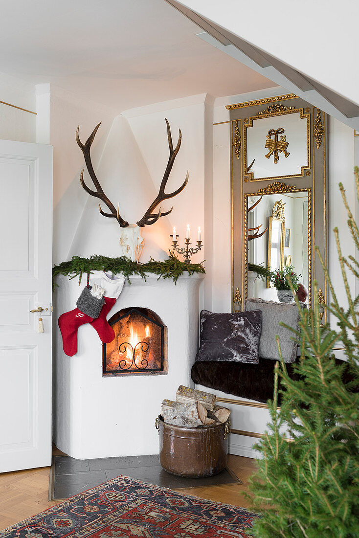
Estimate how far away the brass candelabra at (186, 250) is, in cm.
399.8
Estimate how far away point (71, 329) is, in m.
3.55
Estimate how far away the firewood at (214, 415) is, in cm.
341.4
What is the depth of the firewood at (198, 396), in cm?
344.3
